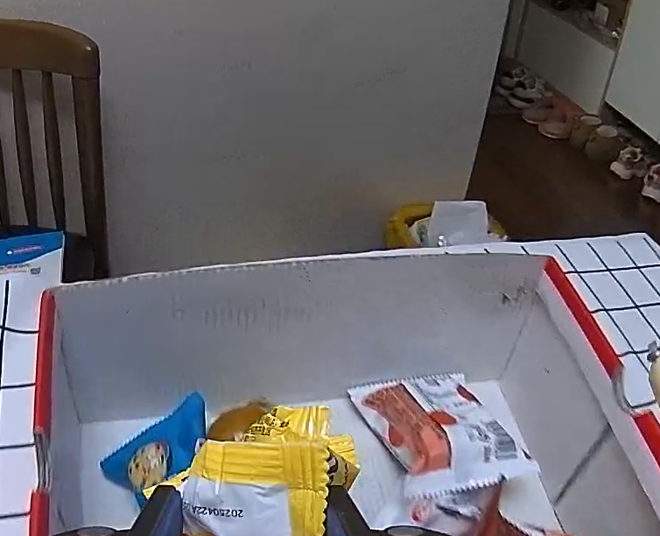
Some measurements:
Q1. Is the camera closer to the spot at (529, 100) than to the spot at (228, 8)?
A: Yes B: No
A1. B

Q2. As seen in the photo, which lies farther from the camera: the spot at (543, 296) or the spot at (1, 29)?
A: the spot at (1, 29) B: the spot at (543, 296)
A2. A

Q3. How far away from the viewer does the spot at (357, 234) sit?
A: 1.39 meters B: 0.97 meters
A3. A

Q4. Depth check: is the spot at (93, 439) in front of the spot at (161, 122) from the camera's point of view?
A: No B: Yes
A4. B

